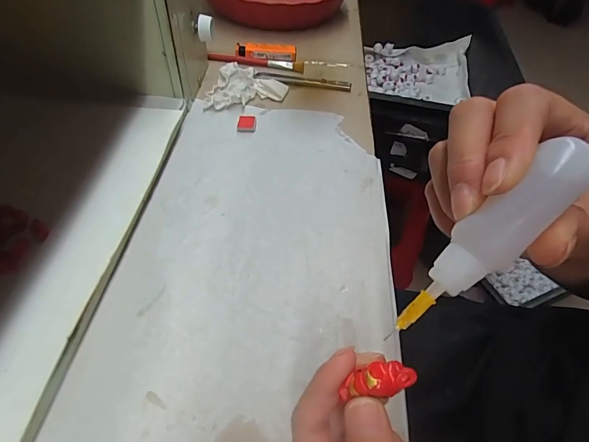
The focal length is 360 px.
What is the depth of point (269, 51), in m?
0.477
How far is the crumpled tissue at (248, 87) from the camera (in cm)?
42.2
